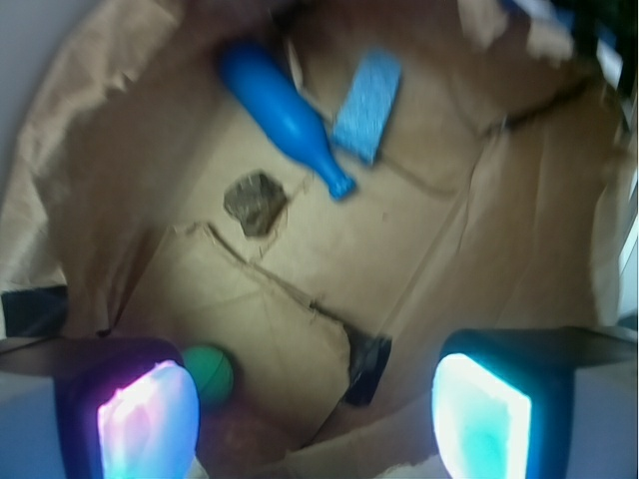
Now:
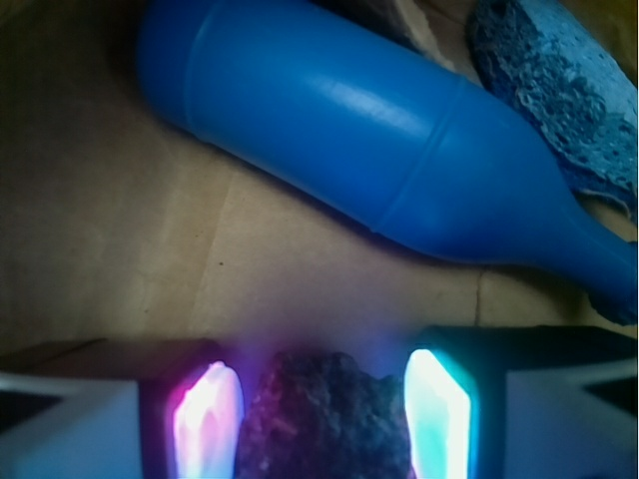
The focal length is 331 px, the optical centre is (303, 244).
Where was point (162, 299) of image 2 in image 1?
[206, 146]
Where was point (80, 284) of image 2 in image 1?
[184, 134]
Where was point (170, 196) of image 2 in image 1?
[216, 113]
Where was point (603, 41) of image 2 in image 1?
[442, 78]
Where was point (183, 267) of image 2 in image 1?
[215, 138]
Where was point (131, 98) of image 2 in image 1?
[209, 78]
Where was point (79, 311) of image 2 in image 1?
[182, 142]
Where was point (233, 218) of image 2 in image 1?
[235, 126]
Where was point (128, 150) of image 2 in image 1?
[206, 95]
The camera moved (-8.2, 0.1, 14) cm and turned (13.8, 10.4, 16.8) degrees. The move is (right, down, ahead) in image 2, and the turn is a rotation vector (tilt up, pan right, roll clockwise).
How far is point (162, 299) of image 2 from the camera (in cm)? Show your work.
In image 1: (206, 146)
Lens distortion: small
Without the rotation = (206, 146) rotated by (-13.8, -10.4, -16.8) degrees = (127, 266)
Parallax in x = 127 - 162 = -35 px
Pixels from centre = 127 - 303 = -176 px
Depth = (focal length · move right - pixels from centre · move ahead) / parallax = (331 · (-8.2) - (-176) · 14) / (-35) = (-2714.2 - (-2464)) / (-35) = -250.2 / (-35) = 7.1 cm
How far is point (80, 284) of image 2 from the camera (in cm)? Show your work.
In image 1: (184, 134)
Lens distortion: too large to triangulate
Depth ≈ 6.0 cm
